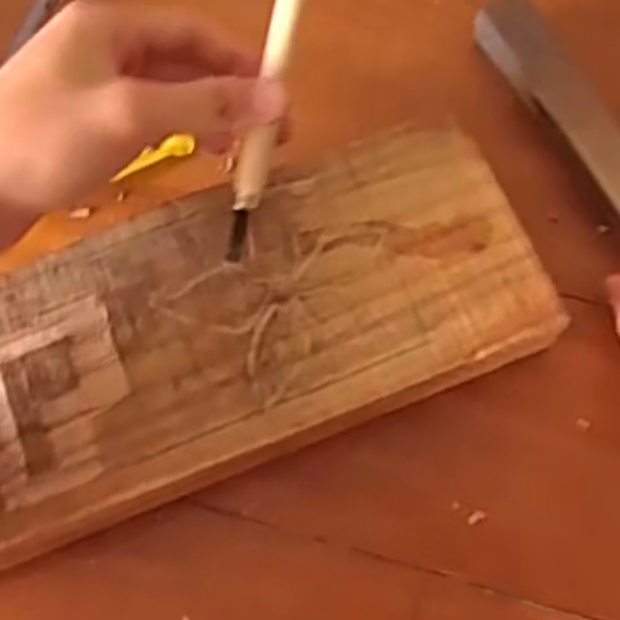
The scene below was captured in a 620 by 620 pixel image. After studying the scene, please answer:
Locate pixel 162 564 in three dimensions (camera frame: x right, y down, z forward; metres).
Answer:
(-0.061, 0.102, 0.383)

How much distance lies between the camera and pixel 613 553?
1.272 ft

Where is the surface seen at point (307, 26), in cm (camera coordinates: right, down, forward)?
(-0.2, -15.3, 47.4)

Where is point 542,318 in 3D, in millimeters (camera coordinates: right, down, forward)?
(95, 2, 378)

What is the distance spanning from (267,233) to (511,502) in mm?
152

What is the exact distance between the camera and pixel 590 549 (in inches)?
15.28

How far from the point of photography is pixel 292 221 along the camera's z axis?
0.39 meters

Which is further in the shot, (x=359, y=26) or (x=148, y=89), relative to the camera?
(x=359, y=26)

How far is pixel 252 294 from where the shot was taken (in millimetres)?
379

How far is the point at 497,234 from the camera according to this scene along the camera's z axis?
38.9 cm

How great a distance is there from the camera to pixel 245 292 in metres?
0.38

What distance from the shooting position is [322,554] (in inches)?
15.21

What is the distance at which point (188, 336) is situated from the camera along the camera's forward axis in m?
0.37

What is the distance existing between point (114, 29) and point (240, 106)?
0.185ft

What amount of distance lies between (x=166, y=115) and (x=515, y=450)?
8.11 inches

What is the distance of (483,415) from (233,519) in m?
0.12

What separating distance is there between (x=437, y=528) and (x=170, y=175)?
204mm

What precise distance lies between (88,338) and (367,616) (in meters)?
0.16

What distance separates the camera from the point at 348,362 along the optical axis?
37.3 cm
